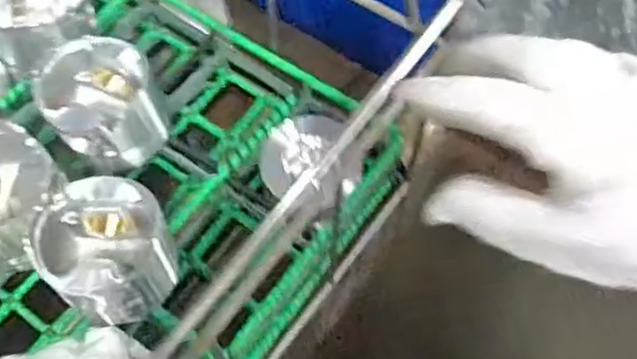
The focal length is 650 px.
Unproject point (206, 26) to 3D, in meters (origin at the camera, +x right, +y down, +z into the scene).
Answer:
(-0.141, -0.193, 0.817)

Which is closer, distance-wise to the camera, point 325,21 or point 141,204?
point 141,204

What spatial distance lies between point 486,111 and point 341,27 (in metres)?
0.55

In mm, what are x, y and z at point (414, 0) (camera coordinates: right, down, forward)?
(82, -154, 555)

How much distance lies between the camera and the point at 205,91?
854mm

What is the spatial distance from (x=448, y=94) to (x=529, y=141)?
0.04 m

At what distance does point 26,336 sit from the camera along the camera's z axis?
2.316 feet

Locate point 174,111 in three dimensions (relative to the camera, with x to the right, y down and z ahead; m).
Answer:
(-0.187, -0.088, 0.838)

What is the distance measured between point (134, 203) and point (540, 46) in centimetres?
40.0

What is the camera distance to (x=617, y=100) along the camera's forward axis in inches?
11.16

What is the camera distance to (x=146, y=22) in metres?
0.87

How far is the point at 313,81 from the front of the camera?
0.74m

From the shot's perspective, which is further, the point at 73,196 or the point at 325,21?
the point at 325,21

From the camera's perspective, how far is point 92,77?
2.237 feet

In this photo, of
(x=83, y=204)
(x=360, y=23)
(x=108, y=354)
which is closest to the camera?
(x=108, y=354)

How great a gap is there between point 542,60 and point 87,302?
0.44m

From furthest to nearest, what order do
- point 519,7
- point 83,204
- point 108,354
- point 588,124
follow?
1. point 519,7
2. point 83,204
3. point 108,354
4. point 588,124

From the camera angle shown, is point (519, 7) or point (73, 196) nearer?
point (73, 196)

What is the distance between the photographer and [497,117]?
11.17 inches

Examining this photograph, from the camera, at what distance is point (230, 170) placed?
2.263 ft

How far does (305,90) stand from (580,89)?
514 millimetres

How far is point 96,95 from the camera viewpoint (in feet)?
2.26

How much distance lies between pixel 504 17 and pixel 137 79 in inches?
32.70
